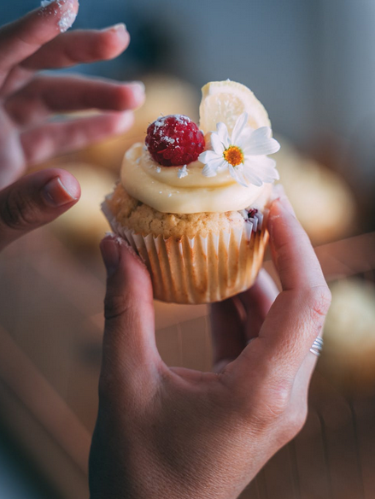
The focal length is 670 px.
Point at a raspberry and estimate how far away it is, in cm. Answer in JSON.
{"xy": [174, 140], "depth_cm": 24.6}
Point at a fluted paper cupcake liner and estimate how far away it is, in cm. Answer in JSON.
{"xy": [199, 260], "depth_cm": 27.0}
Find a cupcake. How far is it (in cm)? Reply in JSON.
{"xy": [200, 196], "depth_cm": 25.0}
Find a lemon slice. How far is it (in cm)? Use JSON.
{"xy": [230, 106], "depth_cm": 25.4}
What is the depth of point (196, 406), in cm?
23.7
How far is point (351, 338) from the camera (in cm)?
37.3
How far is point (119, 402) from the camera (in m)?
0.245
